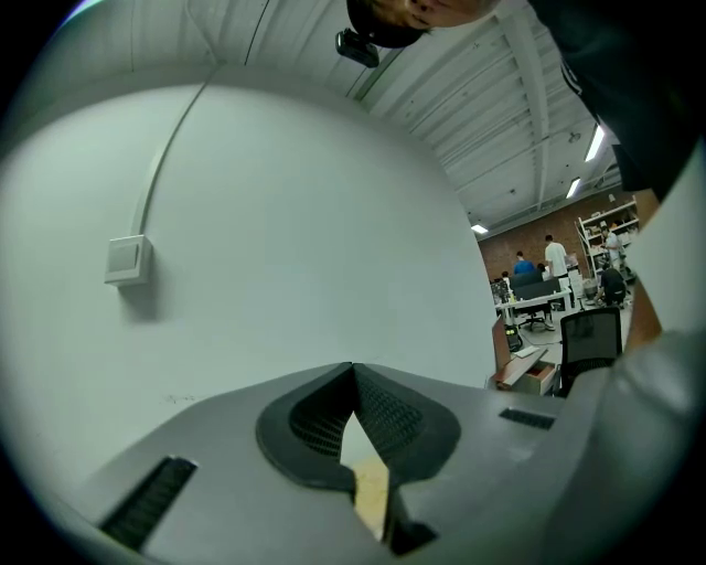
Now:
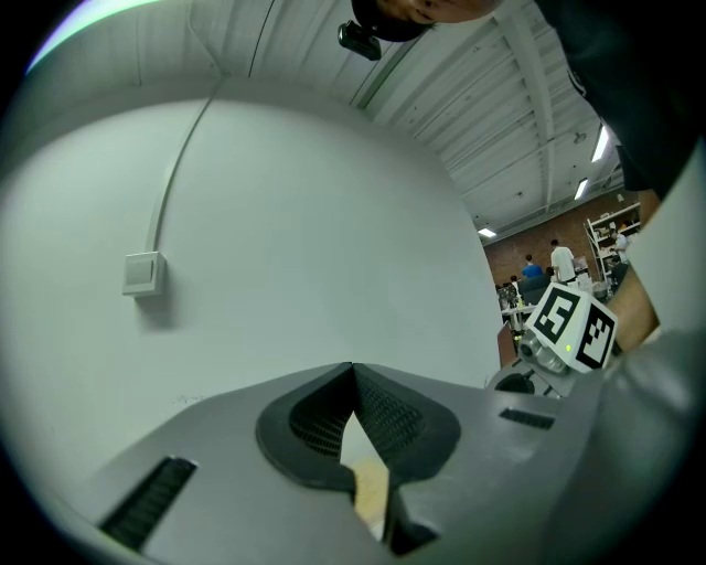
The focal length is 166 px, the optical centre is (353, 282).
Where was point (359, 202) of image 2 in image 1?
[357, 191]
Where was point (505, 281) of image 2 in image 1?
[497, 277]
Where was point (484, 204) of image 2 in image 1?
[478, 200]
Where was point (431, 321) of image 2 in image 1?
[431, 314]
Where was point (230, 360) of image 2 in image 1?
[221, 356]
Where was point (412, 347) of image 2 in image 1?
[413, 339]
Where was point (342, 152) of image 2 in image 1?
[340, 141]
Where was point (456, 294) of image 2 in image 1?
[453, 287]
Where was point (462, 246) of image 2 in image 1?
[458, 240]
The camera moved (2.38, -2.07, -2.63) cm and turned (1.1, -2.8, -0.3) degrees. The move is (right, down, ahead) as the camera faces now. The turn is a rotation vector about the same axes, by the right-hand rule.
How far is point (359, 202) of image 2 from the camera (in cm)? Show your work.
Same point in image 1: (357, 191)
Lens distortion: small
With the camera's turn undone = (357, 191) rotated by (-1.1, 2.8, 0.3) degrees = (366, 195)
Parallax in x = 366 - 359 = 7 px, too small to triangulate
Depth ≈ 60.7 cm
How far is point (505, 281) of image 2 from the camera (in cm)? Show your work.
Same point in image 1: (497, 277)
Lens distortion: too large to triangulate
Depth ≈ 442.1 cm
